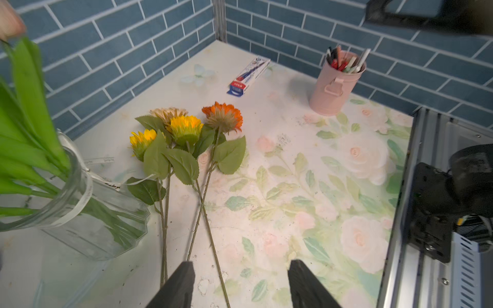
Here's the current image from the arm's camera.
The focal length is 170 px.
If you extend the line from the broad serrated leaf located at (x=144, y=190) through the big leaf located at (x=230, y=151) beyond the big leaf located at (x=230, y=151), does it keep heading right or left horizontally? right
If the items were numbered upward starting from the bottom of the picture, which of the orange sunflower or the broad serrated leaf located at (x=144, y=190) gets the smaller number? the broad serrated leaf
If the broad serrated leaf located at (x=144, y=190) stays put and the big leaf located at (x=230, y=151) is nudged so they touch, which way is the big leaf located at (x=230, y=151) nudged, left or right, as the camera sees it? left
